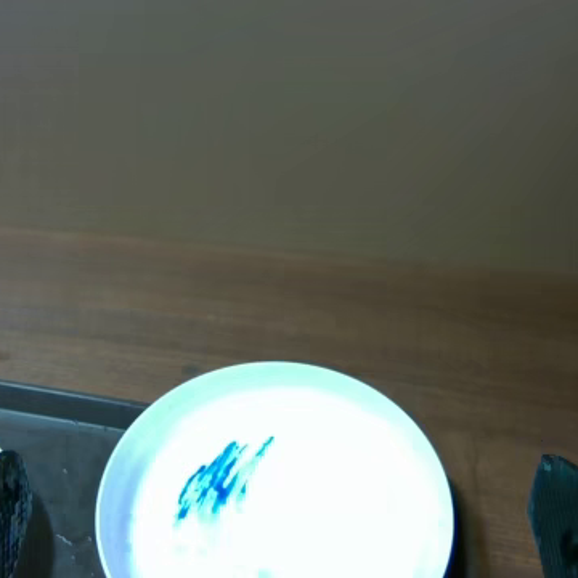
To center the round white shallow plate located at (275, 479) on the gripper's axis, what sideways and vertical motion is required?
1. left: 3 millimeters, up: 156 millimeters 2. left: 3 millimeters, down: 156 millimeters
2
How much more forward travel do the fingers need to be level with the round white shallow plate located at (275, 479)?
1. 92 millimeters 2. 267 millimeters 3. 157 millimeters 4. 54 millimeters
3
